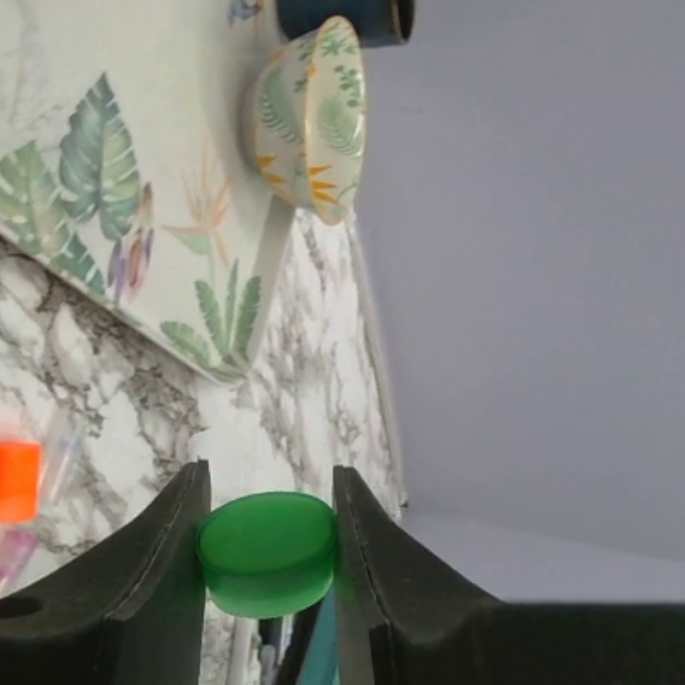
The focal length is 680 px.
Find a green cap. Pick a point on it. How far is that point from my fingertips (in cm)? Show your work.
Where the fingertips would meet: pixel (274, 483), depth ≈ 14.9 cm
Green cap: pixel (266, 544), depth ≈ 12.5 cm
Ahead = object depth - fingertip depth = 12.5 - 14.9 = -2.4 cm
Right of the fingertips ≈ 0.0 cm
Down from the fingertips ≈ 0.8 cm
Total distance = √(ahead² + right² + down²) = √((-2.4)² + 0.0² + 0.8²) = 2.5 cm
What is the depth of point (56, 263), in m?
0.28
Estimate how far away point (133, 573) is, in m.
0.09
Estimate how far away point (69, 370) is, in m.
0.31
